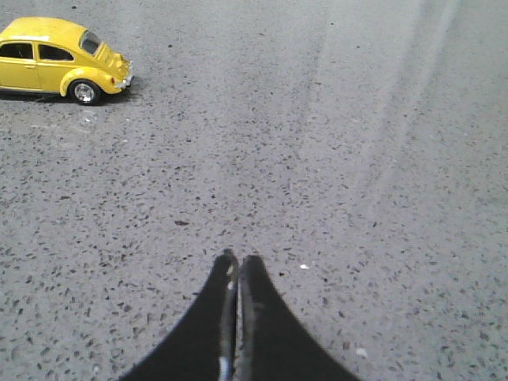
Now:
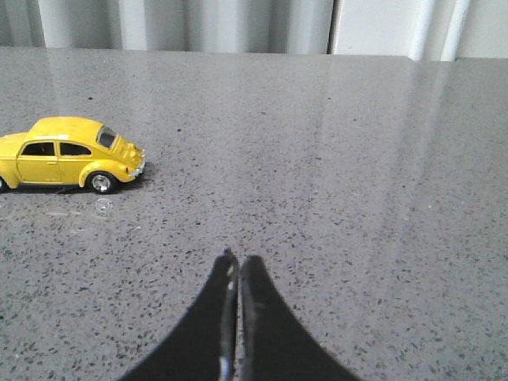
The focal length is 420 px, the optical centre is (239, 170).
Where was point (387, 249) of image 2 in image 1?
[385, 175]
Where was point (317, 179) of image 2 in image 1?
[316, 104]
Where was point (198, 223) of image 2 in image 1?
[189, 140]
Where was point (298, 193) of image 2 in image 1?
[295, 116]
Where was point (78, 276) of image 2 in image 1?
[59, 185]
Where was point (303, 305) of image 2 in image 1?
[296, 224]
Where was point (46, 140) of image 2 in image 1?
[23, 40]
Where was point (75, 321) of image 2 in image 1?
[55, 228]
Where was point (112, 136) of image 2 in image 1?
[96, 43]
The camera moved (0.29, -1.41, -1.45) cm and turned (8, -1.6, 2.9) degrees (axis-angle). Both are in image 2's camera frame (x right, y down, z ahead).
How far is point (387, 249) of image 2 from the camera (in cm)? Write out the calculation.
Match in image 1: (385, 175)
Lens distortion: small
Without the rotation = (385, 175) rotated by (-8, 1.6, -2.9) degrees = (401, 227)
Shift in y = 227 − 249 = -22 px
Pixels from centre = 227 − 170 = 57 px
Depth = (focal length × move down − pixels from centre × move ahead) ÷ shift = (420 × (-1.41) − 57 × (-1.45)) ÷ (-22) = (-592.2 − (-82.65)) ÷ (-22) = -509.55 ÷ (-22) = 23.2 cm
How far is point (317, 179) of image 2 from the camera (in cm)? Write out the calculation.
Match in image 1: (316, 104)
Lens distortion: small
Without the rotation = (316, 104) rotated by (-8, 1.6, -2.9) degrees = (325, 159)
Shift in y = 159 − 179 = -20 px
Pixels from centre = 159 − 170 = -11 px
Depth = (focal length × move down − pixels from centre × move ahead) ÷ shift = (420 × (-1.41) − (-11) × (-1.45)) ÷ (-20) = (-592.2 − 15.95) ÷ (-20) = -608.15 ÷ (-20) = 30.4 cm
